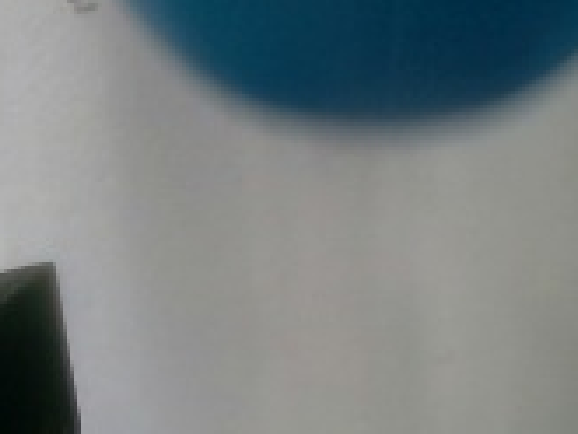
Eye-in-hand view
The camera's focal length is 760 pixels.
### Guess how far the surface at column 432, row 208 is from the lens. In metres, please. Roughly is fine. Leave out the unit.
0.25

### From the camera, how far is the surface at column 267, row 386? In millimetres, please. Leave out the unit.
269

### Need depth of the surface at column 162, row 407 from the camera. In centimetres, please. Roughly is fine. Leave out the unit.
27

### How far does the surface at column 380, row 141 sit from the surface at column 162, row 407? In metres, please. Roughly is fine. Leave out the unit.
0.12

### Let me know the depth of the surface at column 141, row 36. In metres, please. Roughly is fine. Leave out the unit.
0.25

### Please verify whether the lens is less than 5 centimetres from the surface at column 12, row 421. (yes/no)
no

